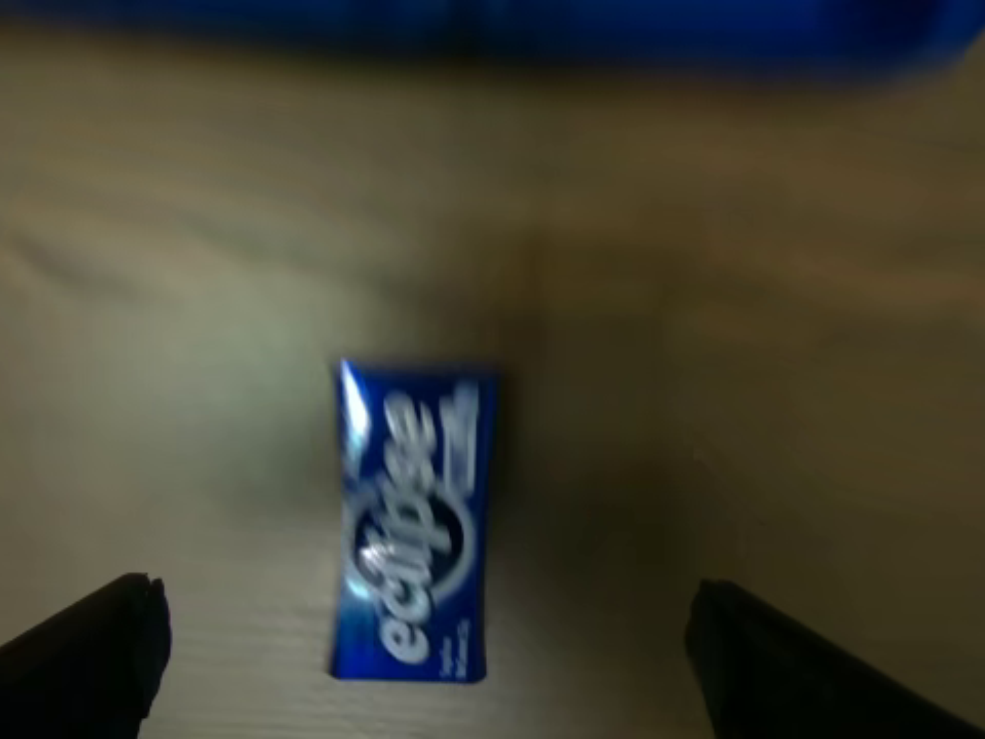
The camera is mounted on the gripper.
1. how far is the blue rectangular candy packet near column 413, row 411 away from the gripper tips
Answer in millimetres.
100 millimetres
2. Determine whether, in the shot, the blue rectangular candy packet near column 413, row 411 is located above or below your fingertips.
above
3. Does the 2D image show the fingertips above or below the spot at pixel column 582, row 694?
above
